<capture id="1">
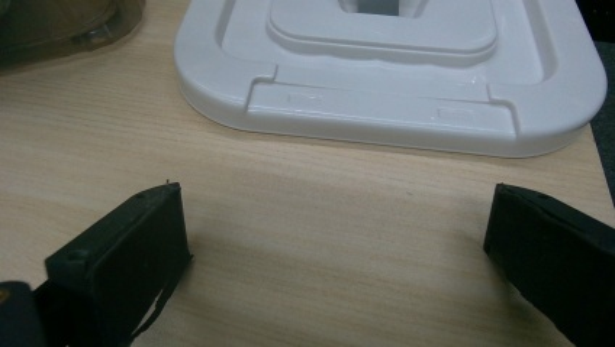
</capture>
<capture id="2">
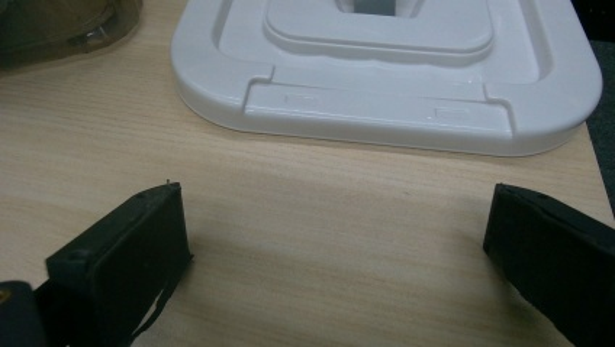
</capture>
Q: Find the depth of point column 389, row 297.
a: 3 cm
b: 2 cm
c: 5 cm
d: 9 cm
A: d
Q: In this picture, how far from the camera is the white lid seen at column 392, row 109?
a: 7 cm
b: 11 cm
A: b
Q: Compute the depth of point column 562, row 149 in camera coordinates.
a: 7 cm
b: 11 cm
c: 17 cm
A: b
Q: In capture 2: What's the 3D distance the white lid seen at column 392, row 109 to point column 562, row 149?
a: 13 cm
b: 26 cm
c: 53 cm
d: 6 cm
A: d
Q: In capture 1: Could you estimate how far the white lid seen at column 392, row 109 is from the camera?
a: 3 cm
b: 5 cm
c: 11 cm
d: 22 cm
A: c
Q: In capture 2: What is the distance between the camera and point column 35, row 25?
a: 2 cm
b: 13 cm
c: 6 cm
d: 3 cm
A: b
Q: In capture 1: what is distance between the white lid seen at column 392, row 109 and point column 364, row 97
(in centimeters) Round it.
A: 1 cm
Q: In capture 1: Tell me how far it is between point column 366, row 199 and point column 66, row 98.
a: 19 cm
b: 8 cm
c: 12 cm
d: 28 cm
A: c
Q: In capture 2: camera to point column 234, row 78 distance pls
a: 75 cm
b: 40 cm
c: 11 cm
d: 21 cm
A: c
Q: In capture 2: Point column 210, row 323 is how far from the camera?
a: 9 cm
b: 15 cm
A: a
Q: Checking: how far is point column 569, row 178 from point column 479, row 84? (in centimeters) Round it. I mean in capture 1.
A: 4 cm
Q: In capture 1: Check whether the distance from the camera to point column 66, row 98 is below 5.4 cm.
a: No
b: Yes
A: a
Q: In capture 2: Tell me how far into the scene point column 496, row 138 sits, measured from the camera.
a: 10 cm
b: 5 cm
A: a
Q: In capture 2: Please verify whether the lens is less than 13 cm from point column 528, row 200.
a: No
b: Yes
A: b
